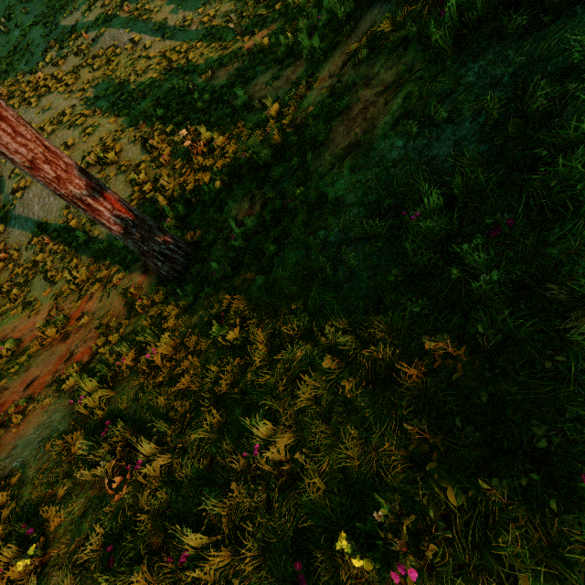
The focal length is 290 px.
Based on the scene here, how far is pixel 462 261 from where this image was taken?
195 cm

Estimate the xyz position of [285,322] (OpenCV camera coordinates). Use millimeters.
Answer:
(-73, 317, 3125)

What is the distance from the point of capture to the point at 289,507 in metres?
2.12

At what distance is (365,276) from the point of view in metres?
2.65

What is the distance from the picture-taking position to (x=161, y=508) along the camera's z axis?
9.29 feet

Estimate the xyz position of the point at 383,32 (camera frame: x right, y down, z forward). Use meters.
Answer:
(1.27, -3.63, 4.09)

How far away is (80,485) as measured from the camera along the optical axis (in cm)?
346

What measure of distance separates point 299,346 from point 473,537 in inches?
66.6

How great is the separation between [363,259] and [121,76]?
1541 centimetres

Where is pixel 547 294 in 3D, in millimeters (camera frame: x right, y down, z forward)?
(1398, 13, 1601)

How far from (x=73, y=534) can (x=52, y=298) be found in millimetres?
7448

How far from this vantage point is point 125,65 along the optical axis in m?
12.7

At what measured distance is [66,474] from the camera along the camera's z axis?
365 cm

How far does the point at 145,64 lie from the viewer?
498 inches

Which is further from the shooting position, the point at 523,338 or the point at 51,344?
the point at 51,344

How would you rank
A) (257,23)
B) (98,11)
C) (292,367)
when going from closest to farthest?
(292,367), (257,23), (98,11)

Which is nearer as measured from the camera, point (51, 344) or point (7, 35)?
point (51, 344)

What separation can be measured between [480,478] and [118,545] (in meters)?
3.24

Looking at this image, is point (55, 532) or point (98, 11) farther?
point (98, 11)

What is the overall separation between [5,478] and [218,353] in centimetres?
326

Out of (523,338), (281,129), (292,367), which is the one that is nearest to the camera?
(523,338)

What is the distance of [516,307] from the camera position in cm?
173

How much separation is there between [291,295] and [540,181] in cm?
223
